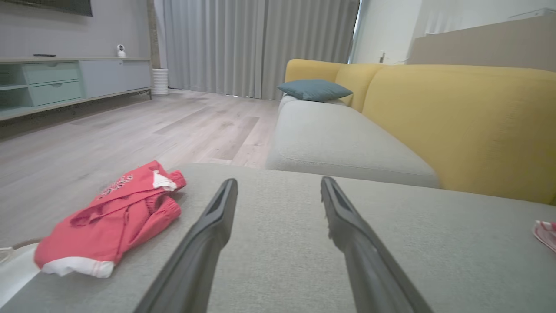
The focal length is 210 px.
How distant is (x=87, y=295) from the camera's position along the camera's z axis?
20.9cm

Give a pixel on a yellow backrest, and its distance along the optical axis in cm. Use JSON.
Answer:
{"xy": [455, 121], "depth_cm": 68.0}

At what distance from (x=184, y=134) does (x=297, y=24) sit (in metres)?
2.671

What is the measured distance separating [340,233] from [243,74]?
3858 millimetres

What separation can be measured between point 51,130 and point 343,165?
6.885ft

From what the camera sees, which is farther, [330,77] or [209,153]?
[330,77]

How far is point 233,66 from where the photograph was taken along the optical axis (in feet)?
11.546

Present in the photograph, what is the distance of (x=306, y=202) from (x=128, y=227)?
0.263m

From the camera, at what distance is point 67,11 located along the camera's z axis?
175.8cm

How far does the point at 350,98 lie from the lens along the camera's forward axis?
184.2cm

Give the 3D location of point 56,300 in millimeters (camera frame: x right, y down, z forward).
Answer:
(-230, 140, 203)

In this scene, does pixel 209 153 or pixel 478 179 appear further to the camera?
pixel 209 153

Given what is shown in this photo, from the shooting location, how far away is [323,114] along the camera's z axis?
115.2 centimetres

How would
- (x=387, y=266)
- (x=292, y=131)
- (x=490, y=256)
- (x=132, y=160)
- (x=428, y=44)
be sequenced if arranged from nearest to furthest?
(x=387, y=266) < (x=490, y=256) < (x=292, y=131) < (x=132, y=160) < (x=428, y=44)

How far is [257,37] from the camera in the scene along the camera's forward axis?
3316 mm

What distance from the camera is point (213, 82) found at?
11.964 ft

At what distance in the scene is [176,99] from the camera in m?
2.900

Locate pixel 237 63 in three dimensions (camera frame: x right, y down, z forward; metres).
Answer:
(-0.667, -1.694, 3.490)

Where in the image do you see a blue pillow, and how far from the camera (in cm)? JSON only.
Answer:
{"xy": [315, 89], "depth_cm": 168.1}
